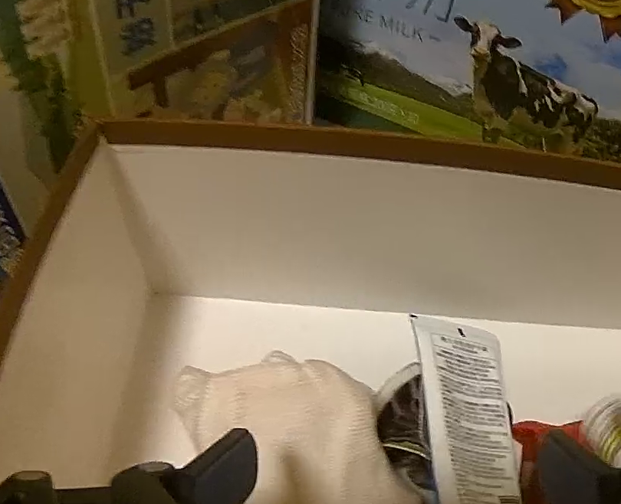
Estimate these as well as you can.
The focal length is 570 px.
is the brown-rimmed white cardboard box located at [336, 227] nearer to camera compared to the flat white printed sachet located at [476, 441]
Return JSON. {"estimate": false}
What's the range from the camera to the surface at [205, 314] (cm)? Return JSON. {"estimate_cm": 29.3}
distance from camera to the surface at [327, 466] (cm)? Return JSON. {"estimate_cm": 19.4}
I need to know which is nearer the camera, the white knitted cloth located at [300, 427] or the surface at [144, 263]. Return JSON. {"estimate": "white knitted cloth located at [300, 427]"}
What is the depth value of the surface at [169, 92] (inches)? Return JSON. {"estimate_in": 10.2}
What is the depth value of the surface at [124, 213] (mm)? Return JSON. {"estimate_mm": 245}
